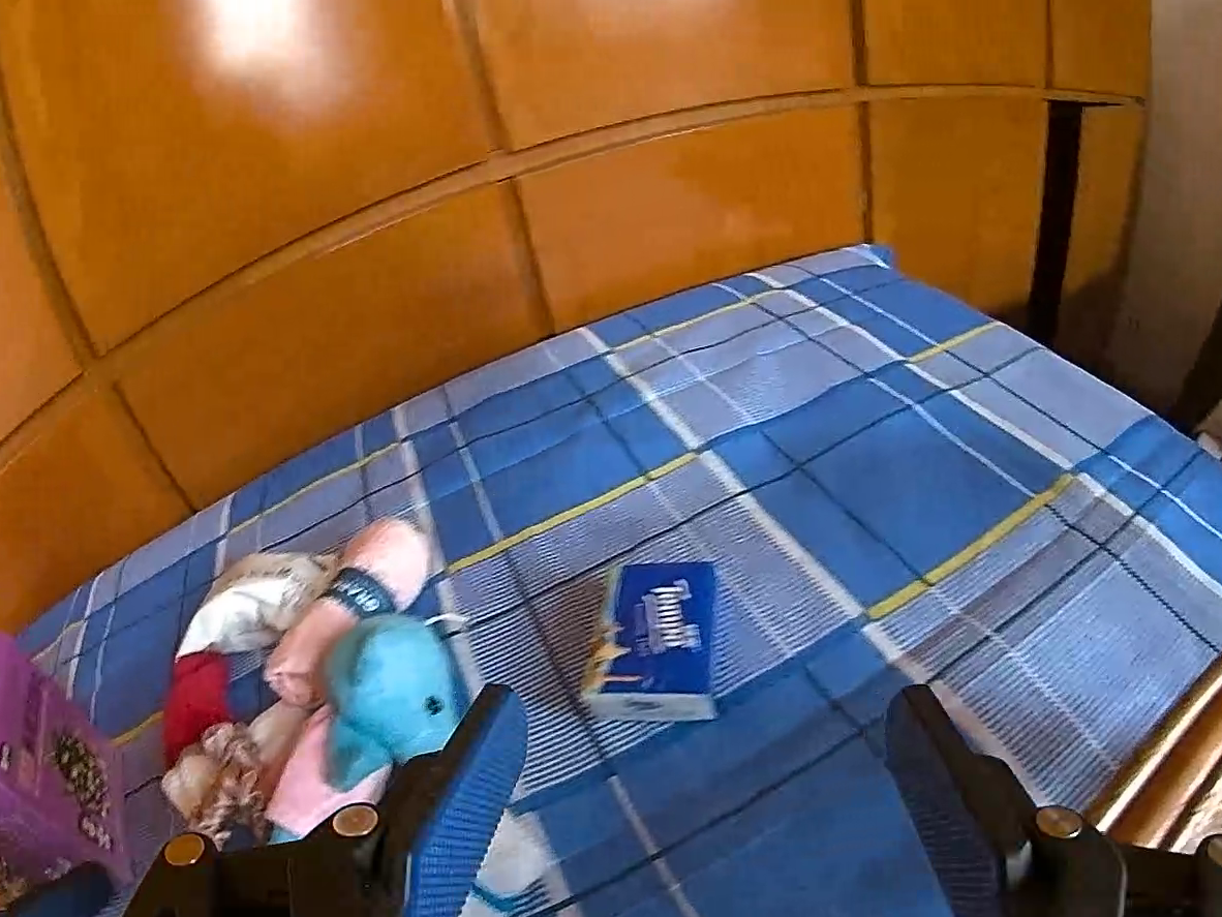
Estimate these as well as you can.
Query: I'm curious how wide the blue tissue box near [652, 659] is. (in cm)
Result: 4.8 cm or so.
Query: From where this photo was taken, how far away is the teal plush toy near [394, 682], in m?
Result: Estimated at 0.223 m.
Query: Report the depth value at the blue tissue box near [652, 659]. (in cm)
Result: About 25.2 cm.
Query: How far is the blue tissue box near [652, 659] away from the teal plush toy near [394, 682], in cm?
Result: Best guess: 10.5 cm.
